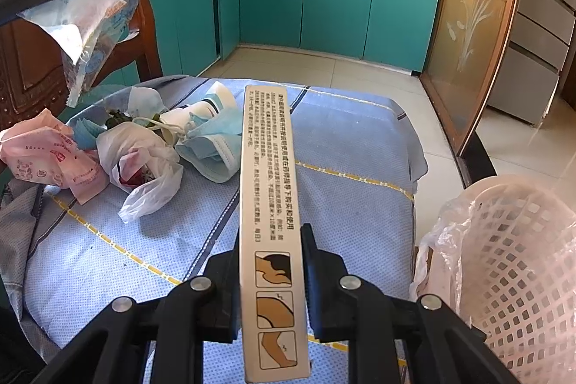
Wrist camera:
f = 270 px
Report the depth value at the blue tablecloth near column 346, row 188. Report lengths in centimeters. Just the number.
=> 24.3
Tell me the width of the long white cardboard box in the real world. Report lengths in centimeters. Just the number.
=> 2.3
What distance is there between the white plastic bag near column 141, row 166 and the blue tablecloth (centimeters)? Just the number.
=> 18.4
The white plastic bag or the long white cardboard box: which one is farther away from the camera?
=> white plastic bag
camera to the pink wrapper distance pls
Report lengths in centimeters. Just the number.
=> 20.8
